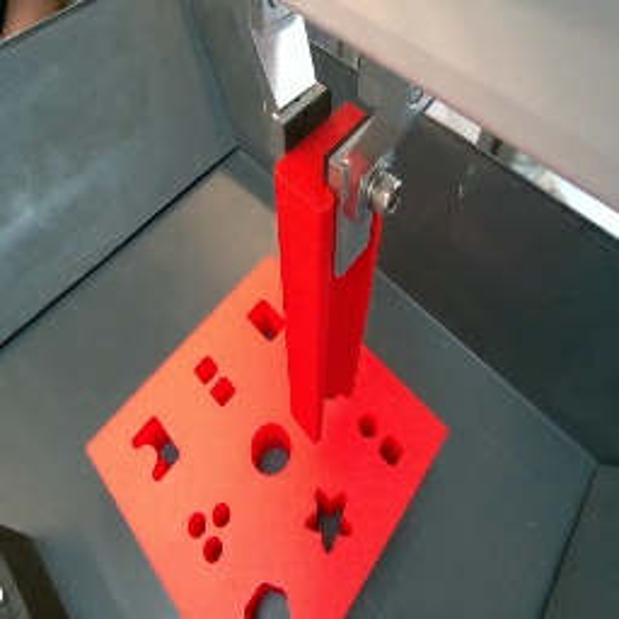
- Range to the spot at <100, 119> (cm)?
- It's 47.1 cm away.
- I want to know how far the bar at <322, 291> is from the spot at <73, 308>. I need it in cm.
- 41.4 cm
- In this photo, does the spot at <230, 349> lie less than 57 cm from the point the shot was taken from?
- Yes
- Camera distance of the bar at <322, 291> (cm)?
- The depth is 14.8 cm.
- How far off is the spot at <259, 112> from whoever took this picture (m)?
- About 0.513 m.
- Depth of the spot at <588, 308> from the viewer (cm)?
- 32.2 cm.
